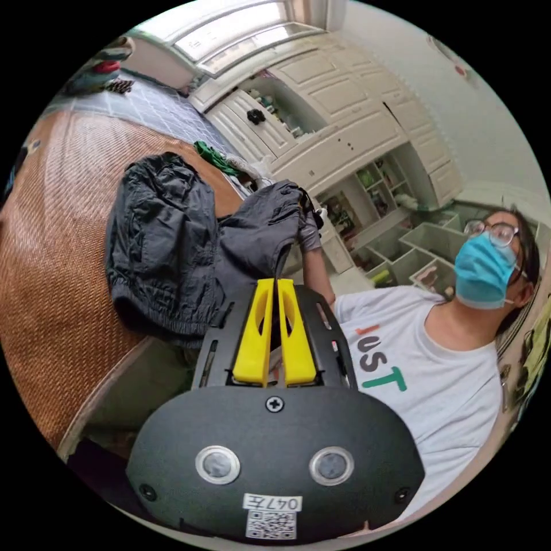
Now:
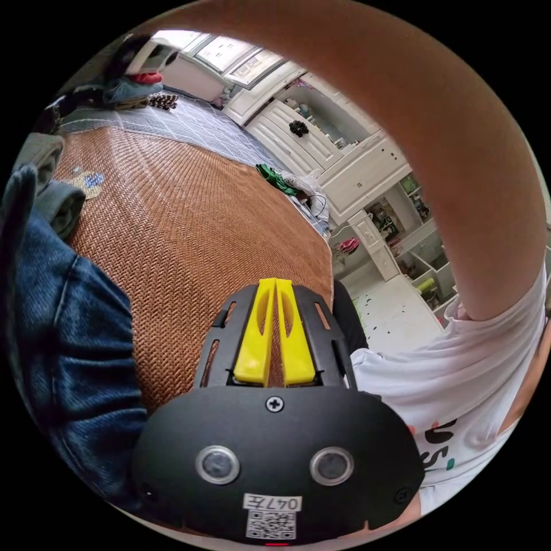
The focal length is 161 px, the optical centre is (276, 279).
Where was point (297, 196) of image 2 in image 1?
[239, 177]
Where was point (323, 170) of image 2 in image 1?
[275, 157]
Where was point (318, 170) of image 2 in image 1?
[269, 156]
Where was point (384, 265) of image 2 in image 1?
[337, 257]
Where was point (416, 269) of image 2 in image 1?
[372, 263]
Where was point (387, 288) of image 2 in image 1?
[340, 281]
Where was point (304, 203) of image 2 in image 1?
[248, 186]
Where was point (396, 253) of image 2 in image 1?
[350, 247]
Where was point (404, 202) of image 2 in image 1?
[362, 196]
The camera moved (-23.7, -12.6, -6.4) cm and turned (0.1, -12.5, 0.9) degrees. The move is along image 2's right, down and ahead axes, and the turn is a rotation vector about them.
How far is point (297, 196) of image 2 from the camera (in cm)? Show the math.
Same point in image 1: (239, 177)
Lens distortion: too large to triangulate
Depth: about 128.3 cm
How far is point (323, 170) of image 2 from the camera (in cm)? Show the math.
Same point in image 1: (275, 157)
Lens distortion: too large to triangulate
Depth: about 156.3 cm
